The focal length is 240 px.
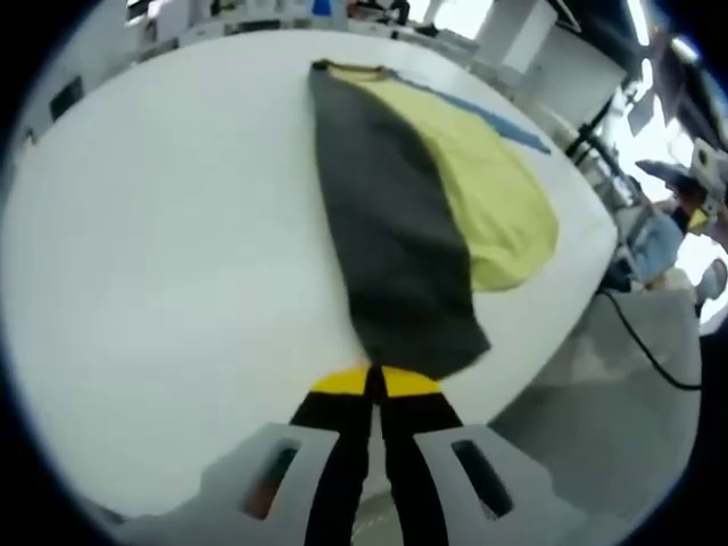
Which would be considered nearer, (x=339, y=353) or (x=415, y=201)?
(x=339, y=353)

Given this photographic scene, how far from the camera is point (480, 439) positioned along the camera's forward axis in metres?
0.050

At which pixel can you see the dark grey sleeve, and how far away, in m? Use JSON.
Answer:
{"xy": [393, 245], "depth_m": 0.155}

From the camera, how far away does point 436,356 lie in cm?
14.1

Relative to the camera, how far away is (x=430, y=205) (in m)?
0.182

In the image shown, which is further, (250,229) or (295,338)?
(250,229)

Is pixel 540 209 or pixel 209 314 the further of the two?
pixel 540 209

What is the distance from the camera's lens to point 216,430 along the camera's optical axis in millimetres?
87

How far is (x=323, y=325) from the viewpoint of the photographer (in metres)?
0.133

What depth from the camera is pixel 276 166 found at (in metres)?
0.181

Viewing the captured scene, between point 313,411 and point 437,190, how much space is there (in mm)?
186

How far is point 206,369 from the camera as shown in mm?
102

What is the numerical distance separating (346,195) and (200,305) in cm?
12.1

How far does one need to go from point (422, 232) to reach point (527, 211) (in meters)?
0.164

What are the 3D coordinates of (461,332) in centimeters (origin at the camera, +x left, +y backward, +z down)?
(-5.9, -14.9, 4.4)

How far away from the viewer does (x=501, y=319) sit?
6.63 inches

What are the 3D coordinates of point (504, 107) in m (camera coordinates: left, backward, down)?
(-0.406, -0.545, -0.491)

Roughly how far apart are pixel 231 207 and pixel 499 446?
0.647 ft
